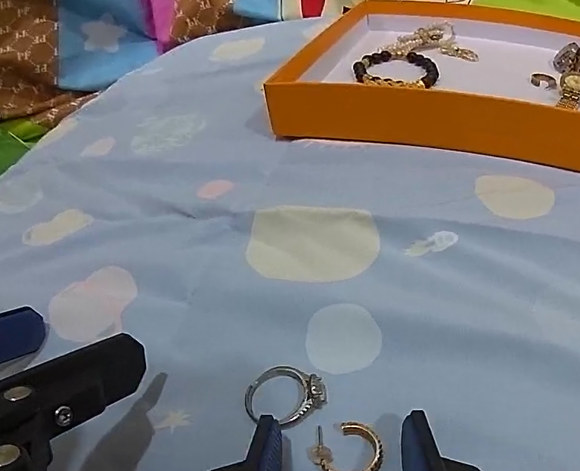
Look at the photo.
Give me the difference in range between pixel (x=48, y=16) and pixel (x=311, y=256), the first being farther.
34.9 centimetres
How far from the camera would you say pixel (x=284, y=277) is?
17.4 centimetres
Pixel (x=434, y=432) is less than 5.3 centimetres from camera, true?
No
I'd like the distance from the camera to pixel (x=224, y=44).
42.7 centimetres
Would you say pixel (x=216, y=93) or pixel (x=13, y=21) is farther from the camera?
Pixel (x=13, y=21)
